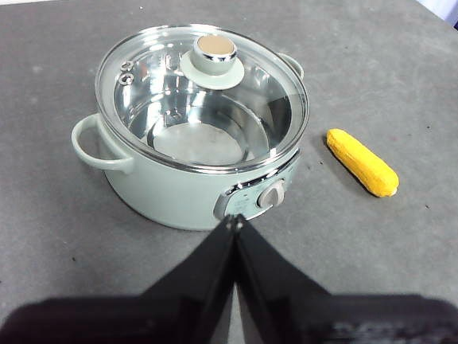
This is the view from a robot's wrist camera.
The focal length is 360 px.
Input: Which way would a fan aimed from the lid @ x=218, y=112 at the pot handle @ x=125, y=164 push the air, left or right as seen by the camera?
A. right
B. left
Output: B.
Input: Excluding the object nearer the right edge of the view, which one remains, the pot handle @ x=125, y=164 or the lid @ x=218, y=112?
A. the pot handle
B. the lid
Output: A.
